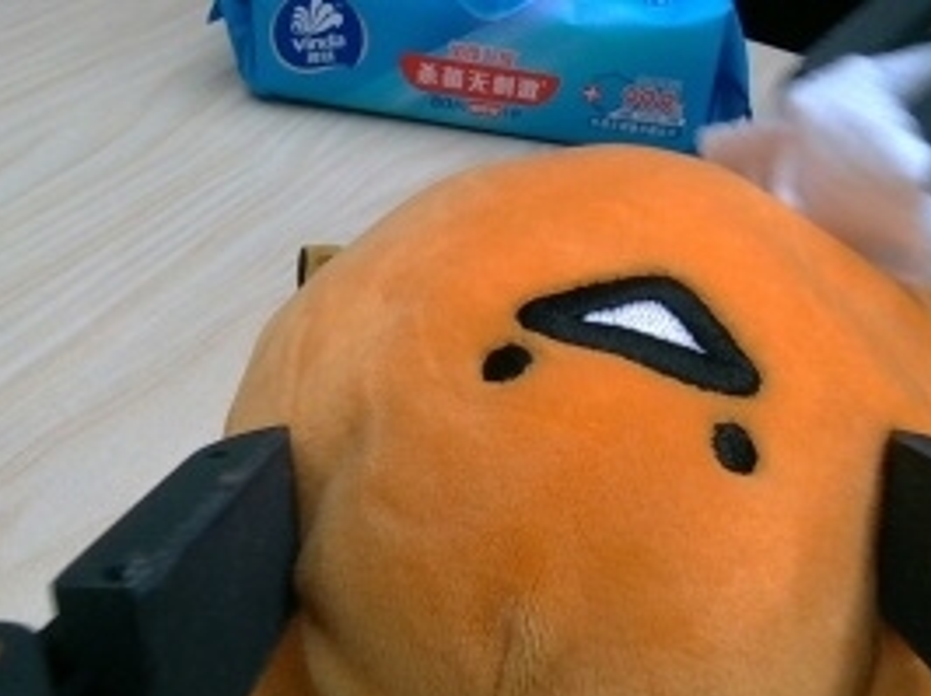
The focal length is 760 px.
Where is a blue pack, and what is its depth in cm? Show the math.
Pixel: (565, 71)
Edges: (243, 75), (747, 75)
Size in pixels = 747 - 243 = 504 px
Actual size ≈ 20.0 cm
Distance = focal length · actual size / size in pixels = 760 · 20.0 / 504 = 30.2 cm
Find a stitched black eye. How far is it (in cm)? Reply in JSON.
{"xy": [509, 358], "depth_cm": 8.7}
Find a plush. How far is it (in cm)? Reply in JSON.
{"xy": [593, 375], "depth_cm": 8.4}
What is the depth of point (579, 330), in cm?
8.7
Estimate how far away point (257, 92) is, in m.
0.305
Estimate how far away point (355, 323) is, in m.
0.095
